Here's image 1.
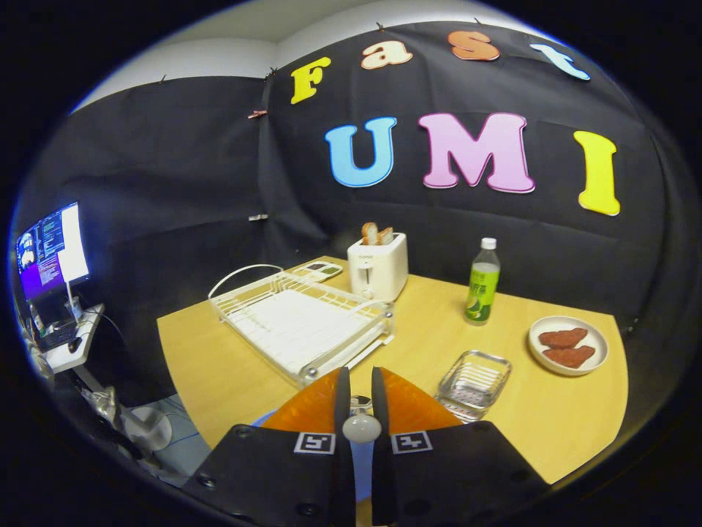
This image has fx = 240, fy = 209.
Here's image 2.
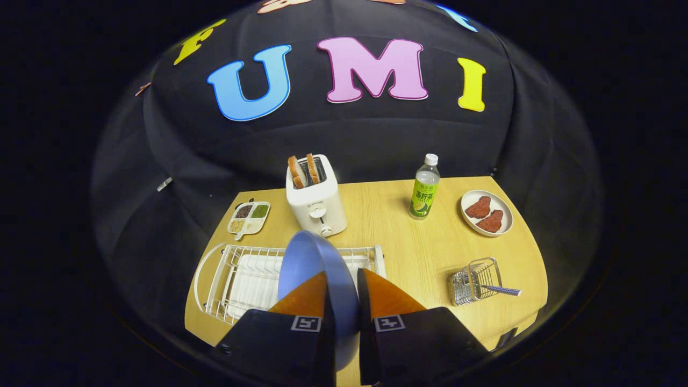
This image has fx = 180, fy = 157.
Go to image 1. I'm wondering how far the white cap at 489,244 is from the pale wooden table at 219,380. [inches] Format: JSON {"answer_in": 24.3}
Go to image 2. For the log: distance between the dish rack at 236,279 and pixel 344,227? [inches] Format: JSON {"answer_in": 14.0}
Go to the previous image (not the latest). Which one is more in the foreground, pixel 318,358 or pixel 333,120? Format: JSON {"answer": "pixel 318,358"}
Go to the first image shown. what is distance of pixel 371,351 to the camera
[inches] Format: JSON {"answer_in": 17.6}
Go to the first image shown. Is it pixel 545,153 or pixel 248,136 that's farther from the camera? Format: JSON {"answer": "pixel 248,136"}
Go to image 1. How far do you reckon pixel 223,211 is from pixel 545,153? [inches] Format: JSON {"answer_in": 51.6}
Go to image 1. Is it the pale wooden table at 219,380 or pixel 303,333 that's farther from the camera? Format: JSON {"answer": "pixel 303,333"}
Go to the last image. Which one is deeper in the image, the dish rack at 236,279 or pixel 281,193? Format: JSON {"answer": "pixel 281,193"}
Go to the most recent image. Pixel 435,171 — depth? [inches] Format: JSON {"answer_in": 15.0}
